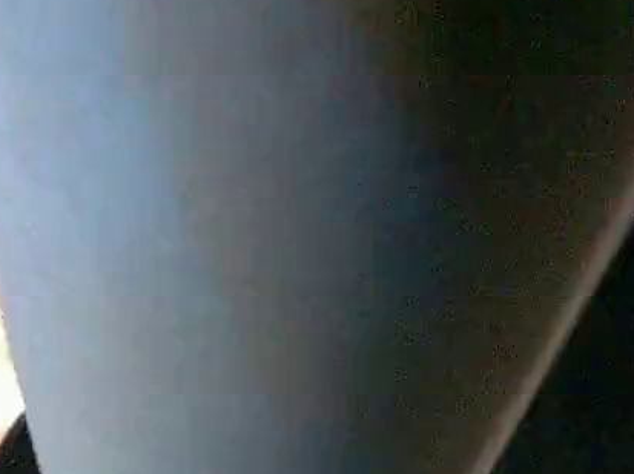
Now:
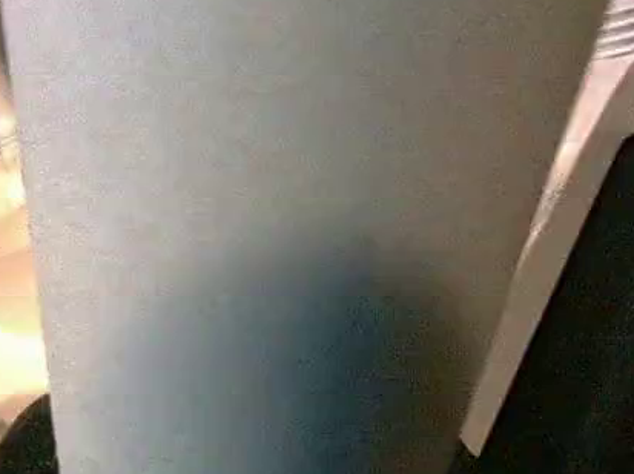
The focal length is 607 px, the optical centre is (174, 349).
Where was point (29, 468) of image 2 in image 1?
on the gripper
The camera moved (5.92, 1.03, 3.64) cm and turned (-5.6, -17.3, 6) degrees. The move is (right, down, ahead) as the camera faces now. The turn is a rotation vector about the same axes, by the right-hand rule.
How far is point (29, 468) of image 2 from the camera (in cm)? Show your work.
Match in image 1: it moves with the camera, so can't triangulate
Depth: about 7.8 cm
